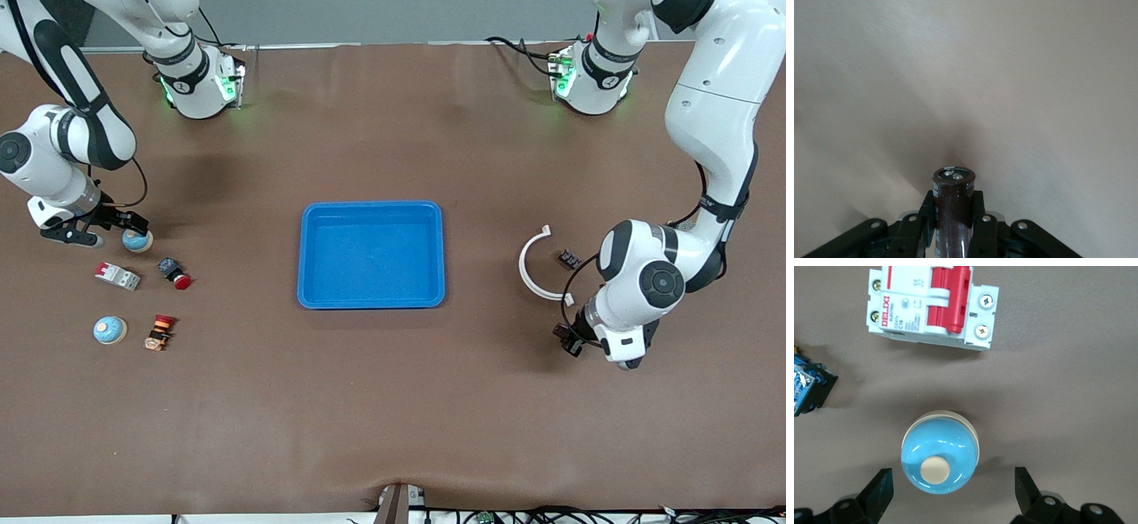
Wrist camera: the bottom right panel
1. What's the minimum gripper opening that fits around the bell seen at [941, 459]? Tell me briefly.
About 6 centimeters.
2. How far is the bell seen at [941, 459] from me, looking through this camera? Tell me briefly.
Maybe 14 centimeters.
